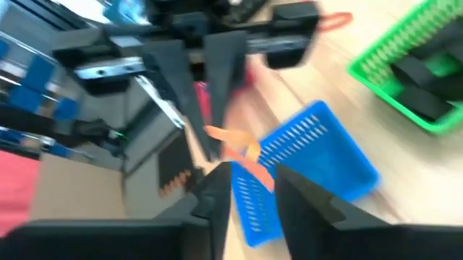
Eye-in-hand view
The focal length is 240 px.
Tapping the green basket near <436, 11> on its right edge sends it which way, toward the centre or away from the centre of the image?
a) away from the centre
b) toward the centre
b
To bring the green basket near <436, 11> to the middle of the view, should the image content be dragged right or left?
a) left
b) right
a
